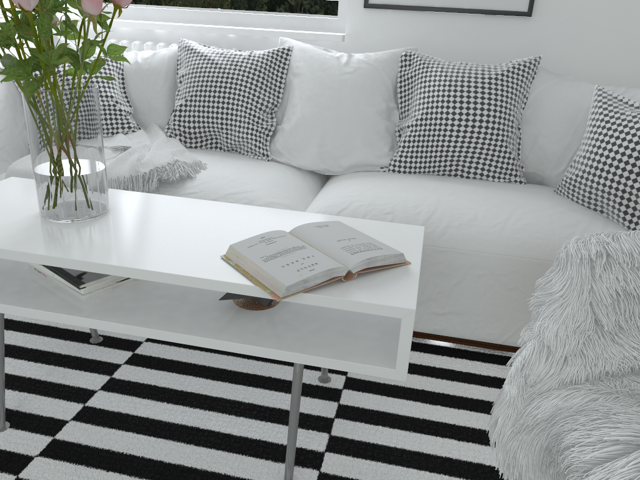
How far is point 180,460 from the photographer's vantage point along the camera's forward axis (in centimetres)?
132

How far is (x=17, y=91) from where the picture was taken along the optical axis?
83.4 inches

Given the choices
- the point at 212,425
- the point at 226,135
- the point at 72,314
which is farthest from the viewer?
the point at 226,135

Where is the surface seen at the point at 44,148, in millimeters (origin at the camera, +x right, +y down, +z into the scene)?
(-620, -206, 1247)

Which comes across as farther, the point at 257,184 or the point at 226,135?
the point at 226,135

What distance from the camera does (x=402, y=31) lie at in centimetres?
249

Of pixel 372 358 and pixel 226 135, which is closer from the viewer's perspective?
pixel 372 358

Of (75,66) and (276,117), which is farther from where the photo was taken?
(276,117)

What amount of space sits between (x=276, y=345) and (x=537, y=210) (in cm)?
106

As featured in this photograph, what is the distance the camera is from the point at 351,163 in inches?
83.8

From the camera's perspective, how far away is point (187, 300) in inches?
50.5

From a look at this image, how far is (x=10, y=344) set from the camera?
5.67 ft

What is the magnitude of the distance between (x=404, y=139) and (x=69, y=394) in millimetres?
1400

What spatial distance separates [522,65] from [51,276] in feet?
5.72

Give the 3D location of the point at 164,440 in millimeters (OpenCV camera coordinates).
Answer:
(-387, 500, 1380)

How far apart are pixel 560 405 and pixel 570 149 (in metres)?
1.37

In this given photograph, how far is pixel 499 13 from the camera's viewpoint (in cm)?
238

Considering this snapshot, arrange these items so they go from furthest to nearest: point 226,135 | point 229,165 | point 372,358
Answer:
1. point 226,135
2. point 229,165
3. point 372,358

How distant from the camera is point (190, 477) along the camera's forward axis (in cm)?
128

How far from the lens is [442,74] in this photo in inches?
82.4

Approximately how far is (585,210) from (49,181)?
1.60 m

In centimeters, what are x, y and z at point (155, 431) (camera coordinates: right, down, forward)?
(-42, 49, 141)

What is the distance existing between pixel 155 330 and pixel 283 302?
295mm
